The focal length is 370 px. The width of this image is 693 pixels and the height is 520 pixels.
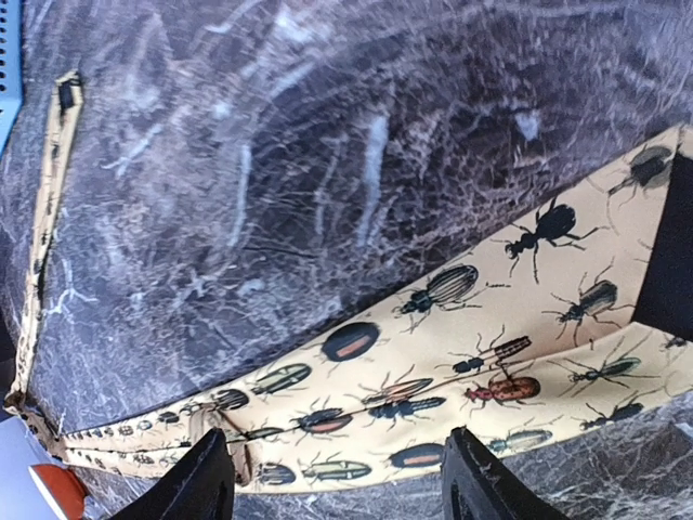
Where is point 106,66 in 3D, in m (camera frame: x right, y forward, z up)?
(-0.132, 0.165, 0.112)

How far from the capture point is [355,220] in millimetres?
120

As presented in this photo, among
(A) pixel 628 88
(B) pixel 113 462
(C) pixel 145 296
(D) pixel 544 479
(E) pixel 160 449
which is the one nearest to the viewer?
(A) pixel 628 88

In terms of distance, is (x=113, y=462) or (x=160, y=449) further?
(x=113, y=462)

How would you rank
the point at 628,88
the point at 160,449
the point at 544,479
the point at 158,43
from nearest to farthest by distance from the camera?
the point at 628,88
the point at 544,479
the point at 158,43
the point at 160,449

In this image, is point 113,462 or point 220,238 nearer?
point 220,238

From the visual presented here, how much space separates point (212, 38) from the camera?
0.13m

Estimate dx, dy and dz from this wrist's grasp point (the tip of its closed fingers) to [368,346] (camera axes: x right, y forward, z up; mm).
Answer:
(10, 26, 24)

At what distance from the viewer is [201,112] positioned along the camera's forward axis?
14.0cm

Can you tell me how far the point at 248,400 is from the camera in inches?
5.88

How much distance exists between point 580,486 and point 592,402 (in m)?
0.04

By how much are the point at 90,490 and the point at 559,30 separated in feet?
2.09

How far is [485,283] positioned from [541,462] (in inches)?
2.93

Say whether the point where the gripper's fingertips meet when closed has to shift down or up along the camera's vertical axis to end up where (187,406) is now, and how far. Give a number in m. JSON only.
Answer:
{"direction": "down", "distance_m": 0.026}

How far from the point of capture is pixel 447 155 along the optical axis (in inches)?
4.06

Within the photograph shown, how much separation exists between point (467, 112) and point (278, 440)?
148 mm

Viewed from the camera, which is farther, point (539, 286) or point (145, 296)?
point (145, 296)

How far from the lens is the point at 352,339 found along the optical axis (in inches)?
4.74

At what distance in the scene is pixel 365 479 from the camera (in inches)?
5.14

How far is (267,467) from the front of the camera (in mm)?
152

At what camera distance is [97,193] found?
0.19m

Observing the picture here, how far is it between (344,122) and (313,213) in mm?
33

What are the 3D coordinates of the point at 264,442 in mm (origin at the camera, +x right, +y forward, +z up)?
(-33, 156, -84)

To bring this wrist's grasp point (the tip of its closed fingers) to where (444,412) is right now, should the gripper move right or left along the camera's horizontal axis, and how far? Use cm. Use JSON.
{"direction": "right", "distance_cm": 3.6}

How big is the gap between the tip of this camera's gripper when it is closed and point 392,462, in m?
0.04

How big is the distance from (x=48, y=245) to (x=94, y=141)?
0.12 meters

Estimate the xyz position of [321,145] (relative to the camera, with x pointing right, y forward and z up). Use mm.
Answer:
(-5, 120, 38)
